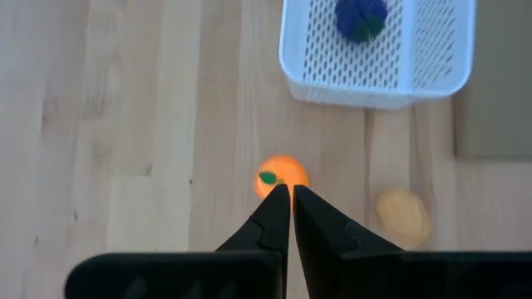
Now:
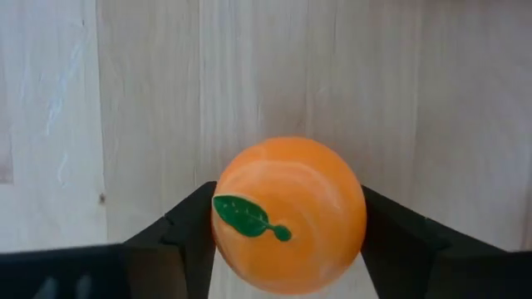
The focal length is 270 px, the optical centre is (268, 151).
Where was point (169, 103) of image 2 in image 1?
[222, 142]
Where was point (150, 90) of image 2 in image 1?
[215, 137]
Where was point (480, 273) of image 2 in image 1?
on the gripper
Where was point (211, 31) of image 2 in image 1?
[241, 115]
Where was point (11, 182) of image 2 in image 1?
[150, 175]
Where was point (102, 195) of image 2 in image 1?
[191, 180]
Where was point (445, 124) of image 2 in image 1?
[331, 152]
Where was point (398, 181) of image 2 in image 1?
[314, 175]
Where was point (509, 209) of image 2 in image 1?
[358, 186]
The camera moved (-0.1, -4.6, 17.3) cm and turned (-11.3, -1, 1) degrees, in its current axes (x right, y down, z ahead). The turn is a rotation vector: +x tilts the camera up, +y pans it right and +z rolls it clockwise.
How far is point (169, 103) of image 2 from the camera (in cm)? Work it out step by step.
Same point in image 1: (222, 142)
Lens distortion: small
With the camera's turn undone = (222, 142) rotated by (11.3, 1, -1) degrees = (225, 89)
Disparity in x = 225 − 169 = 56 px
Pixels from centre = 225 − 268 = -43 px
Depth = (focal length × move right − pixels from centre × move ahead) / disparity = (270 × (-0.1) − (-43) × 17.3) / 56 = (-27 − (-743.9)) / 56 = 716.9 / 56 = 12.8 cm
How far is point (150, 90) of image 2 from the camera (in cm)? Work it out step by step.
Same point in image 1: (215, 137)
Lens distortion: small
With the camera's turn undone = (215, 137) rotated by (11.3, 1, -1) degrees = (218, 83)
Disparity in x = 218 − 150 = 68 px
Pixels from centre = 218 − 268 = -50 px
Depth = (focal length × move right − pixels from centre × move ahead) / disparity = (270 × (-0.1) − (-50) × 17.3) / 68 = (-27 − (-865)) / 68 = 838 / 68 = 12.3 cm
